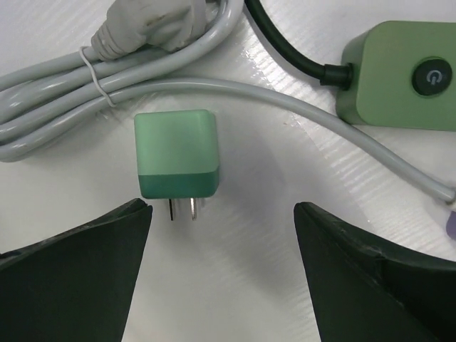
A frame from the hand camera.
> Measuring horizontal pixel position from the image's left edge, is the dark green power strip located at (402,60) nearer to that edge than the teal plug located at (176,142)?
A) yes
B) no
B
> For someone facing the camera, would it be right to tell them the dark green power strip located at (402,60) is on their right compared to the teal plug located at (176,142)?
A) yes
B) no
B
